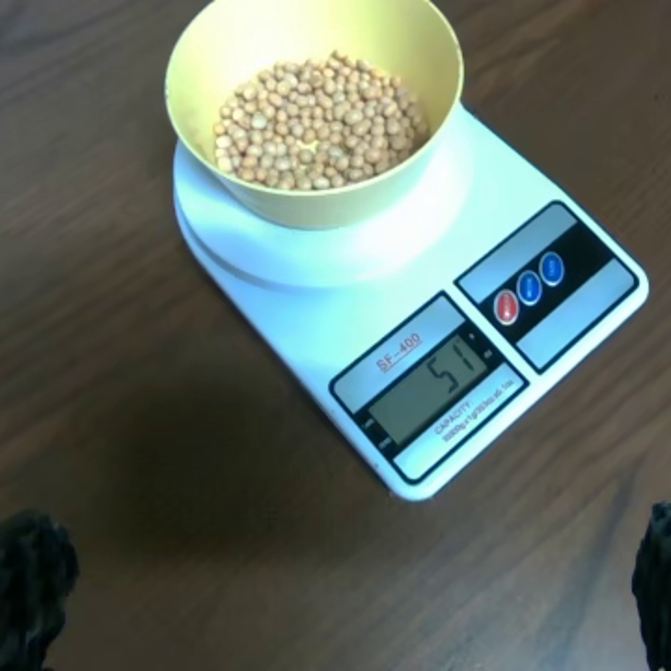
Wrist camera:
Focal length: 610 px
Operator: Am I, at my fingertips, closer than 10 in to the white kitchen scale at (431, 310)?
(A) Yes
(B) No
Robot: (A) Yes
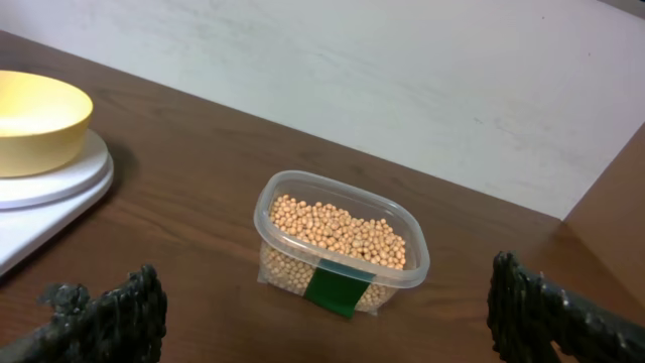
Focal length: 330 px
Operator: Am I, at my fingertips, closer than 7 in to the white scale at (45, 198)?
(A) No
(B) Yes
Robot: (A) No
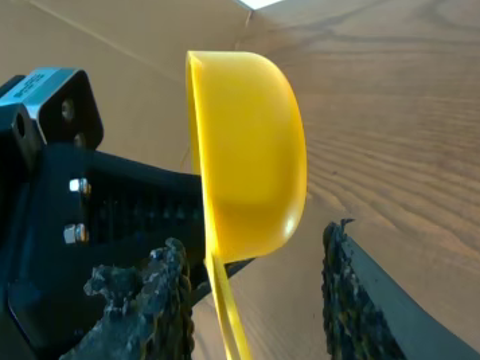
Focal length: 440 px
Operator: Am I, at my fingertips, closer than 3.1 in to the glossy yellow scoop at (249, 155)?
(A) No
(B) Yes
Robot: (B) Yes
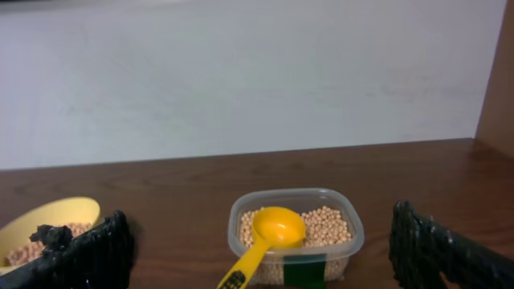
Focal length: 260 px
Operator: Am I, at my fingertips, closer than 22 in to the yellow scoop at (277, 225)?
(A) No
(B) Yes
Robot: (B) Yes
